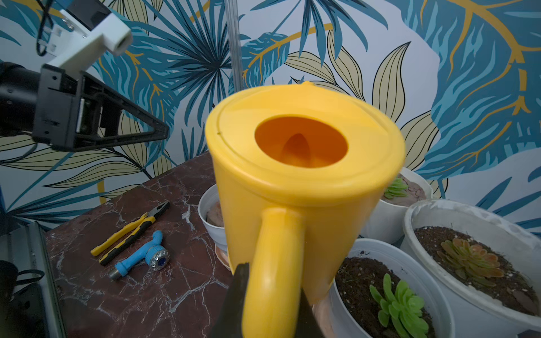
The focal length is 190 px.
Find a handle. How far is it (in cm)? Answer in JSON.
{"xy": [273, 290], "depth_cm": 5.2}
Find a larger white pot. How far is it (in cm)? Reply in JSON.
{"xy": [382, 228], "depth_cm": 36.6}
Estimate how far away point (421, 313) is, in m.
0.214
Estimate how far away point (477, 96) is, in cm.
41.4
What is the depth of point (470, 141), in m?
0.449
